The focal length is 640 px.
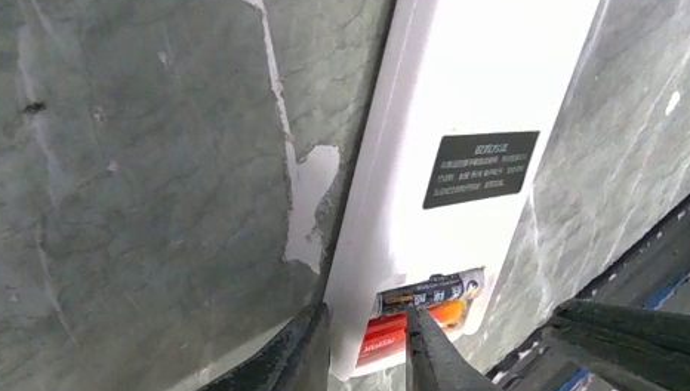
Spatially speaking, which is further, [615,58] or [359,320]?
[615,58]

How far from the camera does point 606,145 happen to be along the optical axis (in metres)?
0.225

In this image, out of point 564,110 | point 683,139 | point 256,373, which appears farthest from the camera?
point 683,139

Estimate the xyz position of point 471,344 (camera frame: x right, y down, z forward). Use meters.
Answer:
(0.046, 0.054, 0.225)

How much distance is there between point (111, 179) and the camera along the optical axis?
110 millimetres

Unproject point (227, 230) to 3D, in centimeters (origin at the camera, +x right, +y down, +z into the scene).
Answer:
(-2.3, 0.7, 13.1)

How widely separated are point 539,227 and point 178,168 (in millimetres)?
142

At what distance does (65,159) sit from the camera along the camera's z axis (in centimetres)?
10.4

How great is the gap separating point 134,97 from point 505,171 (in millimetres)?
86

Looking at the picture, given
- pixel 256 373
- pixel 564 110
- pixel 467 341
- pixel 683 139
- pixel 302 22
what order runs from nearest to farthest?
pixel 256 373, pixel 302 22, pixel 564 110, pixel 467 341, pixel 683 139

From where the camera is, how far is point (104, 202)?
11.1cm

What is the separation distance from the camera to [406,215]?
0.139m

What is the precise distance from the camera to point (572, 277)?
259mm

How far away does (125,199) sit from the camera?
113 mm

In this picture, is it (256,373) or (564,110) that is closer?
(256,373)

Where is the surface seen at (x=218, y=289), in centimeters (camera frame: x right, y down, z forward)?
(-2.6, 2.0, 13.6)

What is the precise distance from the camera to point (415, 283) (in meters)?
0.154

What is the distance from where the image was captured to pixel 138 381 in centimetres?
13.2

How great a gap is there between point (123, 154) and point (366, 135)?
0.164 feet

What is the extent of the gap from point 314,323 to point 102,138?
0.051 metres

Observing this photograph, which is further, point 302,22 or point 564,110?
point 564,110

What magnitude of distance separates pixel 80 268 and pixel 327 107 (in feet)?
0.184

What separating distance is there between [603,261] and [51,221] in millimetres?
235
